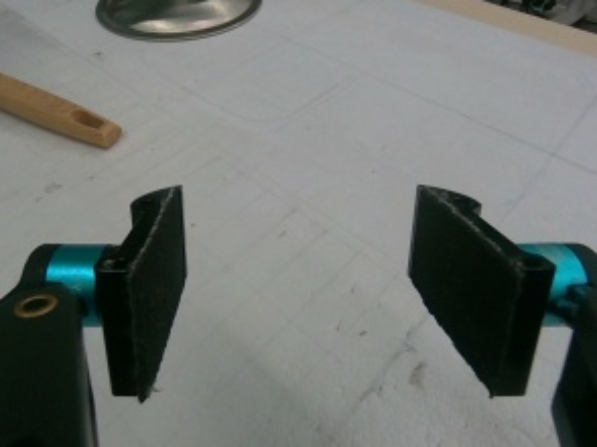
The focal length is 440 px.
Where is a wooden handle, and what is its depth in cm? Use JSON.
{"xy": [5, 92], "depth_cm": 27.5}
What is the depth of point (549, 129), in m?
0.262
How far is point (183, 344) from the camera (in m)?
0.176
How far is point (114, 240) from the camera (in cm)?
21.4
